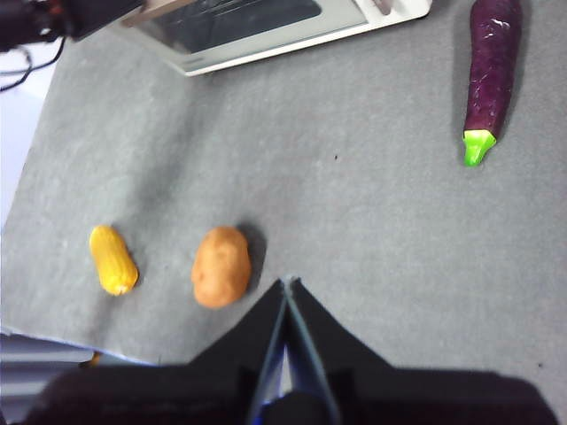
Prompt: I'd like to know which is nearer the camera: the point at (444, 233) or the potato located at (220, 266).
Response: The point at (444, 233)

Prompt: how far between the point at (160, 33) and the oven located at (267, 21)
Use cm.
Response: 14.6 cm

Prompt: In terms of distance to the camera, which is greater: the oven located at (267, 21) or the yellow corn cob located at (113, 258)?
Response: The yellow corn cob

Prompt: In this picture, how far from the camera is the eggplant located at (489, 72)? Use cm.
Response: 34.5 cm

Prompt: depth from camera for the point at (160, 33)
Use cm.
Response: 50.9 cm

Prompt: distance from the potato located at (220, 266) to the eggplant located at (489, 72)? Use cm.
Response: 31.5 cm

